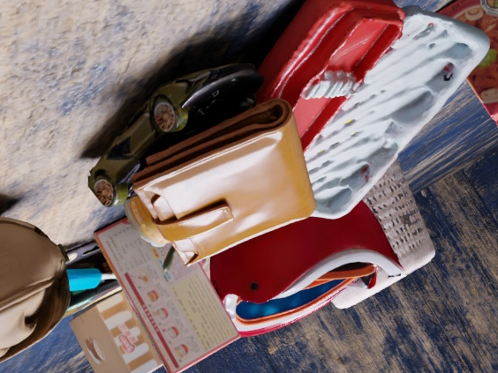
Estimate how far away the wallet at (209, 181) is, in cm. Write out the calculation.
Edge pixels: (128, 220), (303, 148)
True span ≈ 12.4 cm
Span in the image = √((303 − 128)² + (220 − 148)²) = 189 px
Focal length ≈ 810 px
Depth = focal length × true span / span in the image = 810 × 12.4 / 189 = 53.1 cm
